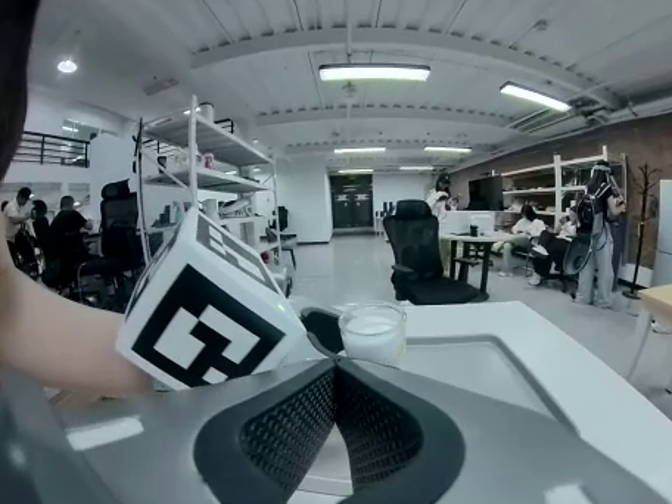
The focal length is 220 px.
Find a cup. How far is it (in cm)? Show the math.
Location: (372, 327)
Edges: (341, 333), (404, 333)
Size in pixels = 404 - 341 = 63 px
True size ~ 5.1 cm
Depth = focal length * true size / size in pixels = 220 * 5.1 / 63 = 17.8 cm
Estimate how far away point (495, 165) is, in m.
4.50
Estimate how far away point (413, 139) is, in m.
4.67
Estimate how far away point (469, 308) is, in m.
0.52
